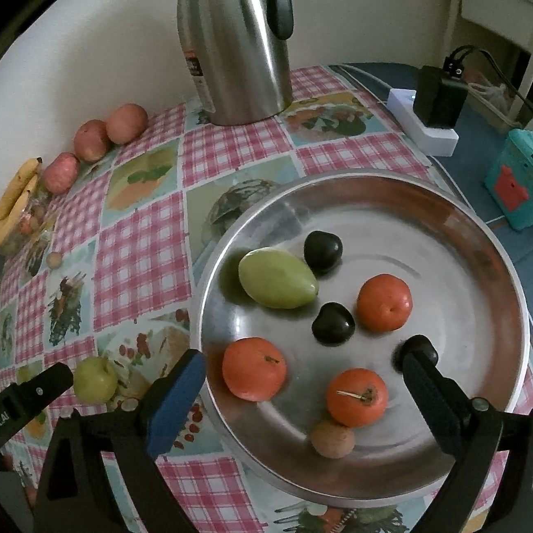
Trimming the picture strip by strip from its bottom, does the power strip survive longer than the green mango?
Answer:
yes
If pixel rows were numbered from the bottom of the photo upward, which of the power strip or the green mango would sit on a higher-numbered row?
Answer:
the power strip
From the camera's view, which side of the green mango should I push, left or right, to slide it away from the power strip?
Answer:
right
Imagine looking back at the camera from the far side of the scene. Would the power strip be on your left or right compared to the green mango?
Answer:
left
